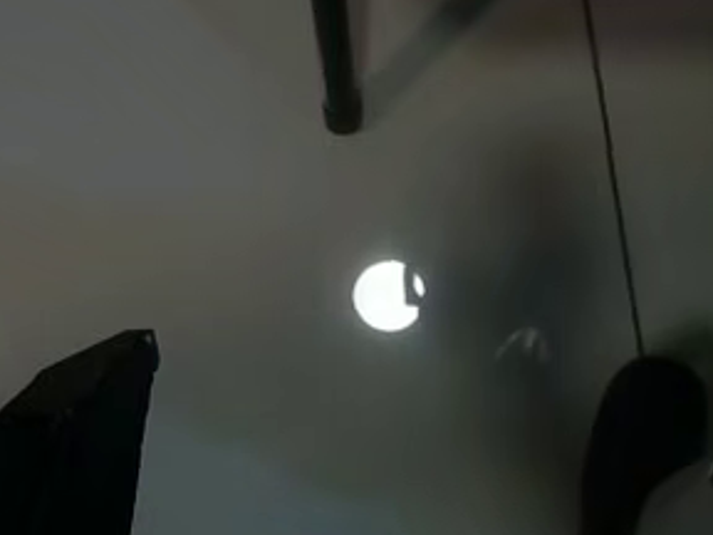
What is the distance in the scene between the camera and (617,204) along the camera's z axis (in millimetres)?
640

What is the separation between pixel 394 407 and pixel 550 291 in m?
0.13

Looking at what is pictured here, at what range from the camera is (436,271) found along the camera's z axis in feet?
2.14

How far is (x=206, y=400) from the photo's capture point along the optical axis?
670 mm

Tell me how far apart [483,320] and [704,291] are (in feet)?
0.47

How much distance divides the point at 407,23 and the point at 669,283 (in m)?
0.24

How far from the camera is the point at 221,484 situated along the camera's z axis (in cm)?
67.1

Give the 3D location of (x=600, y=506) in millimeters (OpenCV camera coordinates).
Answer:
(152, 149, 620)

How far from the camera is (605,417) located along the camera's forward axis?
2.066ft

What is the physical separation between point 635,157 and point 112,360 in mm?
580

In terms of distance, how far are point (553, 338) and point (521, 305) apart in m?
0.03

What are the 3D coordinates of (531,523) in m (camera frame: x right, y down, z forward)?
(0.114, 0.167, 0.652)

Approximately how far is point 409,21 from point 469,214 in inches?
5.10

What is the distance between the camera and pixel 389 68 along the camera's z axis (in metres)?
0.65

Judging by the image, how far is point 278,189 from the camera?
65.8 centimetres

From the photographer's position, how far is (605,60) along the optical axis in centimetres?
63.7

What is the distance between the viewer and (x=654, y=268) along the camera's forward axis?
2.095ft

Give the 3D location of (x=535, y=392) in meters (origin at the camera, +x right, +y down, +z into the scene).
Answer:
(0.117, 0.081, 0.649)
